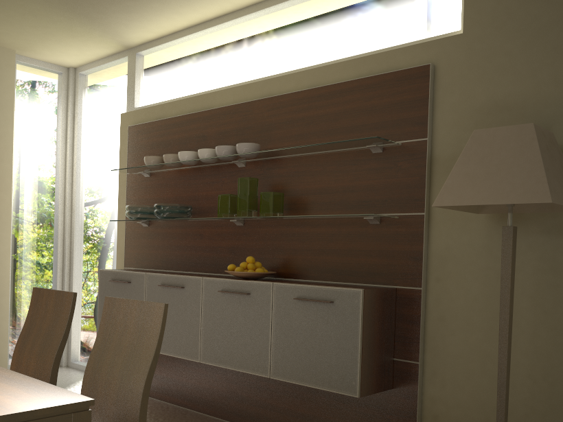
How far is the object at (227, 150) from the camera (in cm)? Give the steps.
Edges: (215, 151), (236, 150)
True span ≈ 14.3 cm
Span in pixels = √((236 − 215)² + (151 − 150)²) = 21 px
Focal length ≈ 610 px
Depth = focal length × true span / span in pixels = 610 × 14.3 / 21 = 415.4 cm
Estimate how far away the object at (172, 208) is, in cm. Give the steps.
Edges: (153, 207), (191, 208)
True span ≈ 28.1 cm
Span in pixels = √((191 − 153)² + (208 − 207)²) = 38 px
Depth = focal length × true span / span in pixels = 610 × 28.1 / 38 = 451.1 cm
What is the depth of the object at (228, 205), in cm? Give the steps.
Edges: (227, 194), (227, 217)
True span ≈ 15.8 cm
Span in pixels = 217 − 194 = 23 px
Depth = focal length × true span / span in pixels = 610 × 15.8 / 23 = 419.0 cm
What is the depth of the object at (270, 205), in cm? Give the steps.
Edges: (271, 191), (271, 216)
True span ≈ 15.5 cm
Span in pixels = 216 − 191 = 25 px
Depth = focal length × true span / span in pixels = 610 × 15.5 / 25 = 378.2 cm
